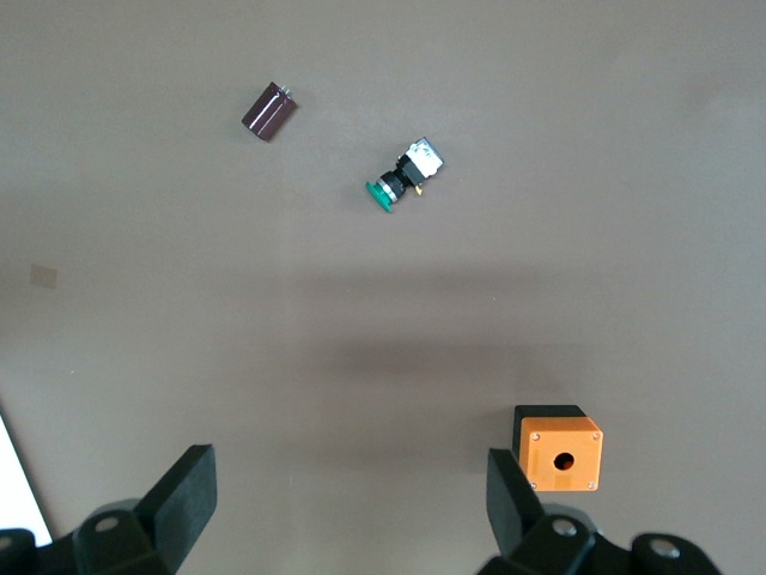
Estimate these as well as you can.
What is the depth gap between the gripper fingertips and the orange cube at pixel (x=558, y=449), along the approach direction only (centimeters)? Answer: 31.2 centimeters along the approach axis.
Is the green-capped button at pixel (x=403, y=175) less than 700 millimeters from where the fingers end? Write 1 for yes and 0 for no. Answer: 1
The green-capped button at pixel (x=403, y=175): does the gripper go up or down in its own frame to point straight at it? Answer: Move up.
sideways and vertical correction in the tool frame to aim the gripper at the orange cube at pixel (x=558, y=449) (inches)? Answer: You'd move 7.8 inches right and 5.9 inches down.
